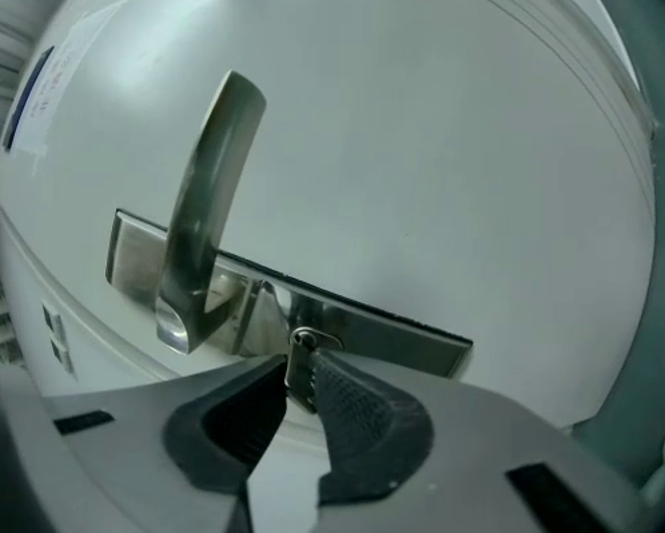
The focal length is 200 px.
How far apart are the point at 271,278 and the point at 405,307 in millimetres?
111

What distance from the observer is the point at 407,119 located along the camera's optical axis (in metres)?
0.146

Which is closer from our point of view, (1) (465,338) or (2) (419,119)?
(2) (419,119)

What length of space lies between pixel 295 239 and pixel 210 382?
0.109 metres

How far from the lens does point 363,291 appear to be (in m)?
0.160

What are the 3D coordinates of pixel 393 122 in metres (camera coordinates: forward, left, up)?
(0.145, -0.054, 0.118)

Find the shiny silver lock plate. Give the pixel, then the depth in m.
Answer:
(403, 335), 0.160 m

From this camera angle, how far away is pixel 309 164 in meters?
0.142

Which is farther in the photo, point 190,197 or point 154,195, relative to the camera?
point 154,195

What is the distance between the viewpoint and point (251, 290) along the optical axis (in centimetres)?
13.8

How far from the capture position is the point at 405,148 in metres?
0.149

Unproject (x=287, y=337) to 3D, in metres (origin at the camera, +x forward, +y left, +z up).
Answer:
(0.147, 0.033, -0.055)

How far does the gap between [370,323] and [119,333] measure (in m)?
0.244

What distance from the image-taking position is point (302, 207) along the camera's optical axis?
0.146 meters

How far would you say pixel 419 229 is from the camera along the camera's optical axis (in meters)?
0.159

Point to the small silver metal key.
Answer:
(301, 356)

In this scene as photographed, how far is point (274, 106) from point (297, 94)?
0.86 inches

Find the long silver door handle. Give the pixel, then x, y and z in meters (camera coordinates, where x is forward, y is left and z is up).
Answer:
(210, 205), at (0.084, 0.059, 0.030)

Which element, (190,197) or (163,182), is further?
(163,182)

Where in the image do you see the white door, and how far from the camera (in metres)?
(429, 118), 0.147 metres

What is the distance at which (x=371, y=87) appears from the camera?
138 millimetres
